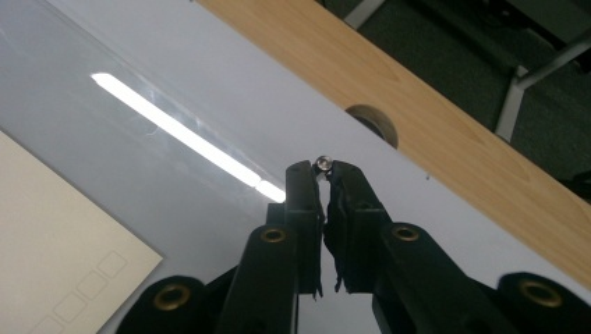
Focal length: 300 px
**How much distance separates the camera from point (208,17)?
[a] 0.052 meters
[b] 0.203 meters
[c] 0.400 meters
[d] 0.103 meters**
[b]

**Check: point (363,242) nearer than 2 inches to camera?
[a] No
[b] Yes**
[a]

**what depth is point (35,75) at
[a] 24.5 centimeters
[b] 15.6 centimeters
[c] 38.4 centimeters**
[b]

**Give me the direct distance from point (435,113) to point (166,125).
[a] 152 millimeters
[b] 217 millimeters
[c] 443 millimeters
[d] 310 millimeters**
[b]

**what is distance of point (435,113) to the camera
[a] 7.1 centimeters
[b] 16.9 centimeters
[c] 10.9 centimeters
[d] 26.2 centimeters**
[d]

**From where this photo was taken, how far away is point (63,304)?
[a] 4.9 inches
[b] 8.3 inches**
[a]

